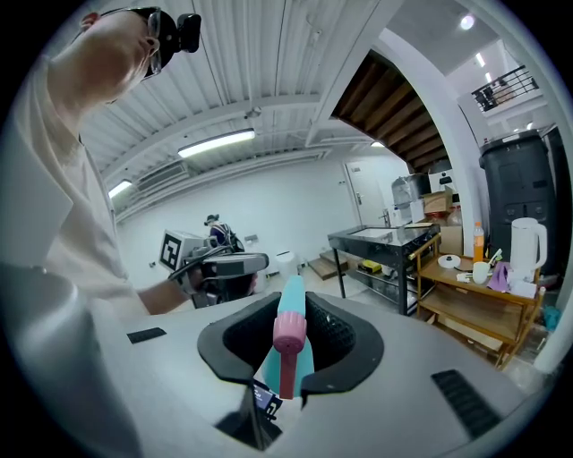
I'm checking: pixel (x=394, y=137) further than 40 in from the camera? Yes.
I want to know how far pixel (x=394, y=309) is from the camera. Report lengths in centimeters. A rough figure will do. It's 106 cm away.
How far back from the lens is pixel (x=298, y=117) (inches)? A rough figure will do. Estimated at 79 in.
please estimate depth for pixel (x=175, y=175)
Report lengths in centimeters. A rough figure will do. It's roughly 208 cm from the lens.
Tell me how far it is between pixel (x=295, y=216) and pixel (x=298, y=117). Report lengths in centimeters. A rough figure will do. 202 cm
